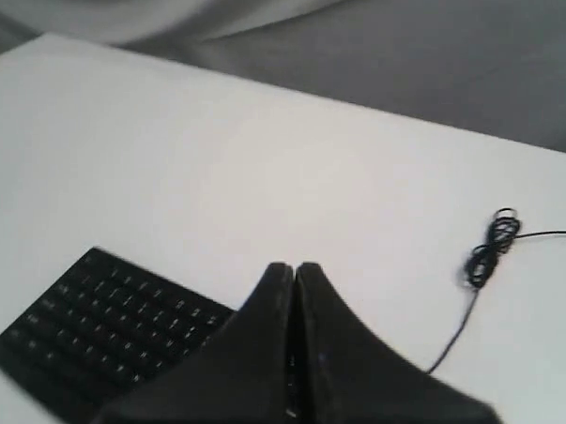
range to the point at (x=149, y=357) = 40.8 cm
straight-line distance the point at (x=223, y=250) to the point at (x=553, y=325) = 32.2 cm
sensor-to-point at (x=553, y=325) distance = 41.3 cm
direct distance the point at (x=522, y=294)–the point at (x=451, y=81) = 66.4 cm
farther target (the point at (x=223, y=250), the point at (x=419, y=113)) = the point at (x=419, y=113)
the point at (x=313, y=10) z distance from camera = 101.0 cm
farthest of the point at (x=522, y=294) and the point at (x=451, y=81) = the point at (x=451, y=81)
